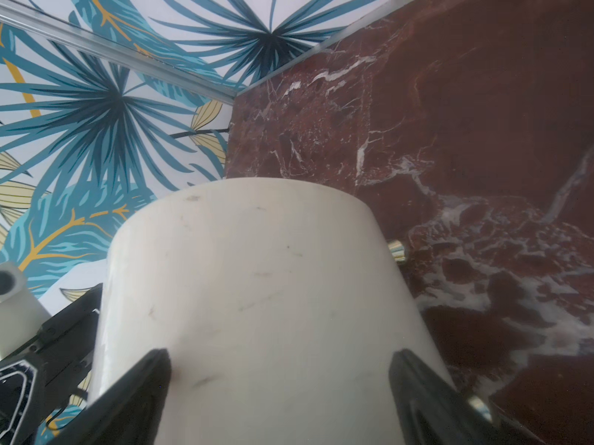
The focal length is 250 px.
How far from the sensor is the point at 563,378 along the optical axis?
0.18 meters

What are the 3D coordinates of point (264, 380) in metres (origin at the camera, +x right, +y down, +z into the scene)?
(-0.012, 0.053, 0.090)

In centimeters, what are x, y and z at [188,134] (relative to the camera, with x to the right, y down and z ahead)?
(-30.6, -23.0, 67.3)

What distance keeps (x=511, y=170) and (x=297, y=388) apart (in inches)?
8.67

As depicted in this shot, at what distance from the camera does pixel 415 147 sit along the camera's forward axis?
0.27m

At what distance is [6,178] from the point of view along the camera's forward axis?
47.0cm

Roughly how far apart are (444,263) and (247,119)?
0.51m

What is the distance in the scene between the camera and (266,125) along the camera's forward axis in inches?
20.19

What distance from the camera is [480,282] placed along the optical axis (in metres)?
0.21

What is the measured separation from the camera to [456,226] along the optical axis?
9.10 inches

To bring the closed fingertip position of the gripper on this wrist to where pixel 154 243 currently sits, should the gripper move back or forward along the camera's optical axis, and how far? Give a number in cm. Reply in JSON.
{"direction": "forward", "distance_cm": 1.9}

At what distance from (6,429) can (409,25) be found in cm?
50.4

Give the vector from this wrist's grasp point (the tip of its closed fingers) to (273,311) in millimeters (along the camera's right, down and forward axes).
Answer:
(-3, -16, 4)

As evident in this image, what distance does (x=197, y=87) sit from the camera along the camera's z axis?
65.2cm

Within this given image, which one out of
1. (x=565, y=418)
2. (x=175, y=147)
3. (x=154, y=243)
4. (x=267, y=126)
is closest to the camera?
(x=154, y=243)

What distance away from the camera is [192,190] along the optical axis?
0.410 ft

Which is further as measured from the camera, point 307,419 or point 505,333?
point 505,333

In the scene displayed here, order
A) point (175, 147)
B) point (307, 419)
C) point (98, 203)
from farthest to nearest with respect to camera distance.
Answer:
point (175, 147) > point (98, 203) > point (307, 419)

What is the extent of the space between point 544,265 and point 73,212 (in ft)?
2.57

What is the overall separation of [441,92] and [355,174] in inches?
4.48

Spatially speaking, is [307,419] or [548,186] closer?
[307,419]

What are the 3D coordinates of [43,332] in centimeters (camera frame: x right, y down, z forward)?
(-25.7, 10.4, 23.4)

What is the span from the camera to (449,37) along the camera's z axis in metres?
0.25

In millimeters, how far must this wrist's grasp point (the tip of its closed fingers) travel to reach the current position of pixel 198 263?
51

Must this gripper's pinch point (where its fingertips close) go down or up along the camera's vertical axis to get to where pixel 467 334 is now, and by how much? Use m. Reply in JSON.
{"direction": "down", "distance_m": 0.036}

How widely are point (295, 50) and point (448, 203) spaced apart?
38.3 cm

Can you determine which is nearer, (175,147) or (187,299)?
(187,299)
